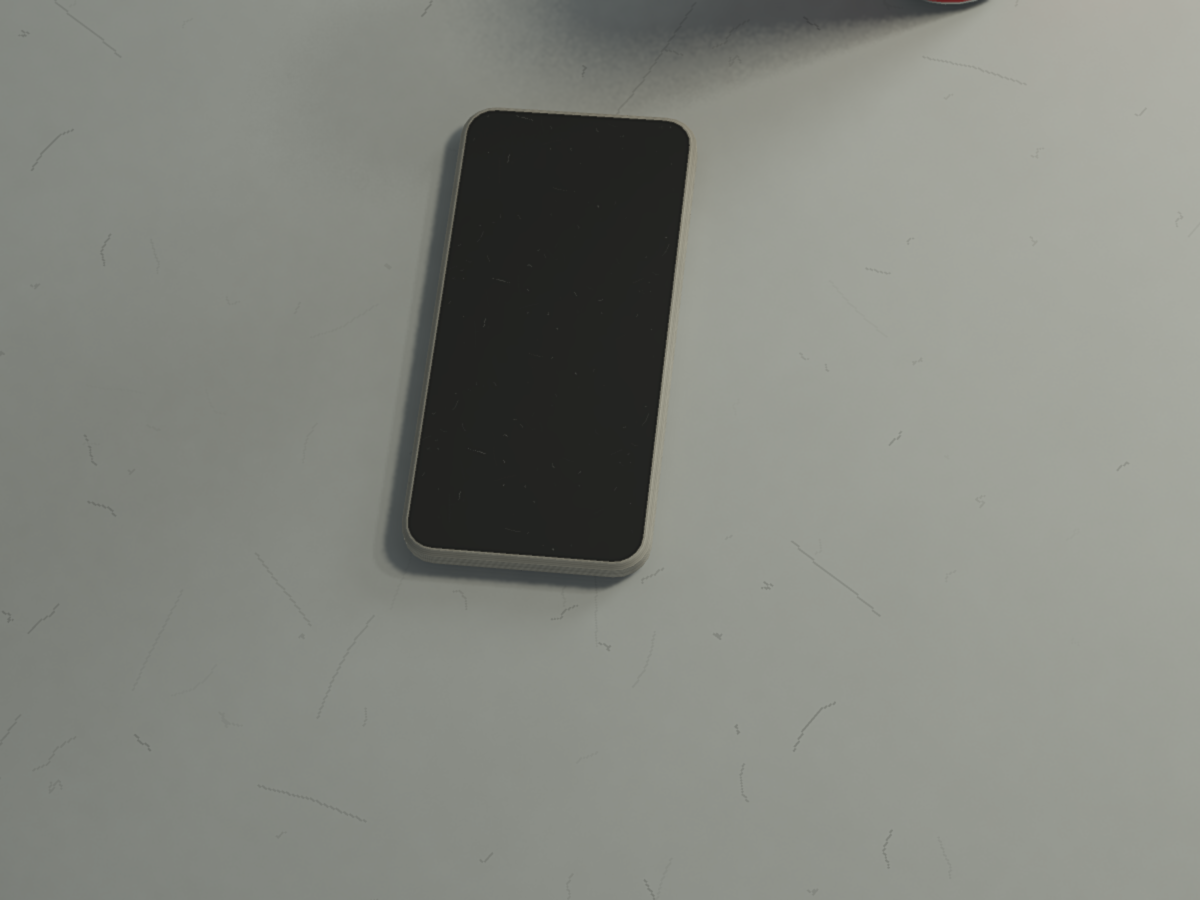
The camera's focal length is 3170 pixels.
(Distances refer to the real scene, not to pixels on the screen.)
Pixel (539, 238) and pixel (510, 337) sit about 34 mm from each other.
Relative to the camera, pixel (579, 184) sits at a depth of 944 mm.
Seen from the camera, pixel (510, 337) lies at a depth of 924 mm.
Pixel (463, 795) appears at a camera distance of 874 mm.
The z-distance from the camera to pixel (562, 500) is 901 mm.
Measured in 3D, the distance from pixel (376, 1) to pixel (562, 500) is 186 mm.
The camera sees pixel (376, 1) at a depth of 986 mm.
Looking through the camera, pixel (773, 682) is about 881 mm away.
